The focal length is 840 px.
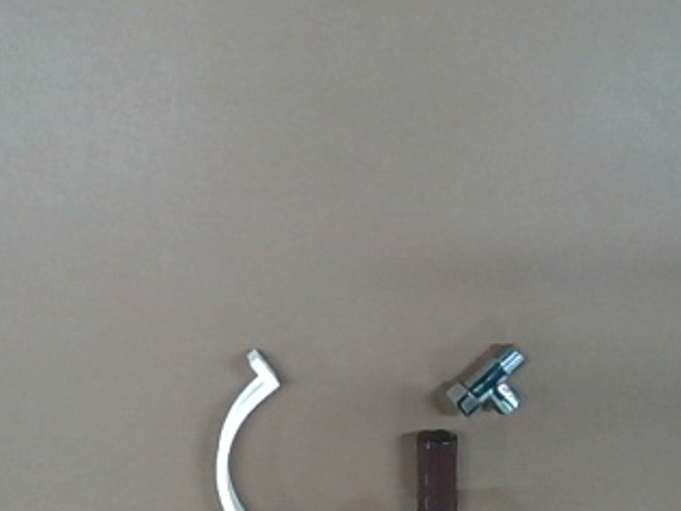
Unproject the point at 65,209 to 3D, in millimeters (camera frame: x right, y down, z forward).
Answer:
(-188, -31, 566)

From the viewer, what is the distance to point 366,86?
0.578 metres

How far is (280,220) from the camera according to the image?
581 mm

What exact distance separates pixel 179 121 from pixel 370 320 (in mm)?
190

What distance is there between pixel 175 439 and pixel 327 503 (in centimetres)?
12.2

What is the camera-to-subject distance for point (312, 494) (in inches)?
23.68

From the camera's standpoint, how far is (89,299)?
573 mm

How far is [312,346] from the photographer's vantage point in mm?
591

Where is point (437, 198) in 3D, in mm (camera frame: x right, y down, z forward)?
(66, -38, 589)

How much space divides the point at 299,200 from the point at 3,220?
203 millimetres

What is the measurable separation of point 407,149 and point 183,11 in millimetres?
174

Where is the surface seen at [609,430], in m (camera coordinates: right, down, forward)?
(0.199, 0.130, 0.618)

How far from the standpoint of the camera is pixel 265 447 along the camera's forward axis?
59.5 cm

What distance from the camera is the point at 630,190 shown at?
0.602 metres

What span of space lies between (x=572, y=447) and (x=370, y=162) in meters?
0.259

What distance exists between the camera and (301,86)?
1.882ft

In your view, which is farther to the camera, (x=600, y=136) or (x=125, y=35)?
(x=600, y=136)

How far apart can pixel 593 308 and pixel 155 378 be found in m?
0.318

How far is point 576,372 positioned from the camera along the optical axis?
2.005ft
